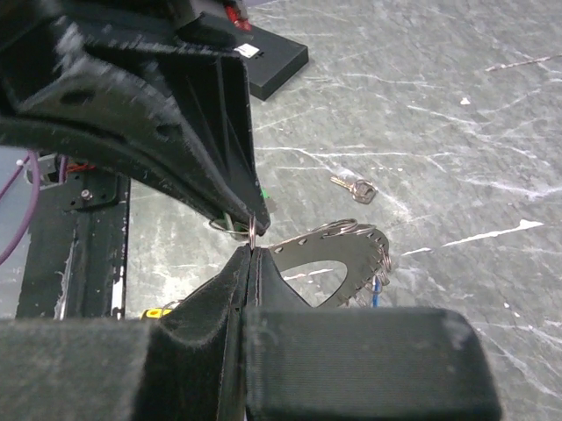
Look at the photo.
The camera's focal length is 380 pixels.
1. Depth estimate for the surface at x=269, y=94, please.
52.2 cm.
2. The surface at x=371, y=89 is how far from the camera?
51.1 cm.
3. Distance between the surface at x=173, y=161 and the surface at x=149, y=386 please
10.7 cm.
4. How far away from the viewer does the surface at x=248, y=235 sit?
17.7 cm.
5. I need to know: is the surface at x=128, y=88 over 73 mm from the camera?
Yes.
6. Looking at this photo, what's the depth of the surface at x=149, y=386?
3.3 cm.
